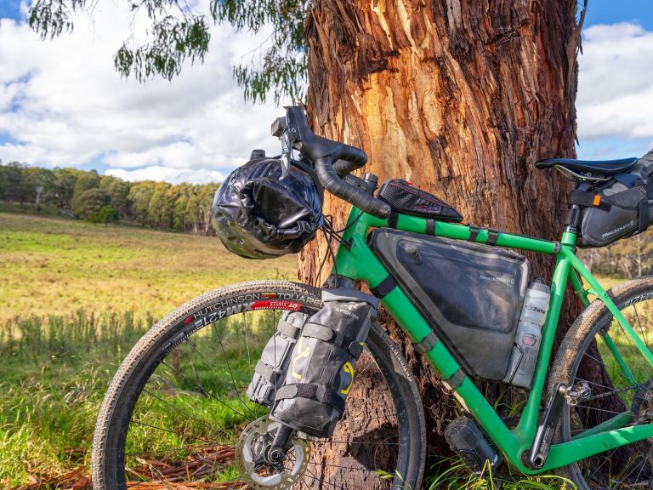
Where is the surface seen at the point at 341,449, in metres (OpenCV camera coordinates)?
(0.06, 0.86, 2.28)

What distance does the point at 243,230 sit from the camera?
1.57m

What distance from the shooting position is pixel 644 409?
2.33m

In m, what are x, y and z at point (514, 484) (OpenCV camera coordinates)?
(0.74, 0.94, 2.13)

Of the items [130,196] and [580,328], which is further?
[130,196]

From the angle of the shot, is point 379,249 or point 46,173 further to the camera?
point 46,173

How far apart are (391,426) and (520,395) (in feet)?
2.08

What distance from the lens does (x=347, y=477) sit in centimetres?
224

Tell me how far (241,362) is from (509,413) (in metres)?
2.42

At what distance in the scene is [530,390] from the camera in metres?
2.15

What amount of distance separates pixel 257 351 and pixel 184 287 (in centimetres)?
2062

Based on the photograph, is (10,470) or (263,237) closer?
(263,237)

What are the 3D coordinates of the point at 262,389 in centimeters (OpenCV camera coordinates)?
(-21, 48, 181)

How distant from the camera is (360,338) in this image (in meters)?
1.74

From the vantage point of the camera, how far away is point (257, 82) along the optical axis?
276 inches

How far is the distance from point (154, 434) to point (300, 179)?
165 centimetres

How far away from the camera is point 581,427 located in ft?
7.64

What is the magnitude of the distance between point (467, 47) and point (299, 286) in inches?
55.1

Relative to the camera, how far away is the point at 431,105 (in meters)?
2.45

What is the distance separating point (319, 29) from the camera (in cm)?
273

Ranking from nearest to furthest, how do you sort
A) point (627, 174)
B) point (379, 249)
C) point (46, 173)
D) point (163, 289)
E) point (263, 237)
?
point (263, 237) < point (379, 249) < point (627, 174) < point (163, 289) < point (46, 173)

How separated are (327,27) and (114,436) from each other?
203 centimetres

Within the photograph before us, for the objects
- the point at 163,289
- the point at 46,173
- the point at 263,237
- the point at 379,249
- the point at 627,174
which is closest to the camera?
the point at 263,237
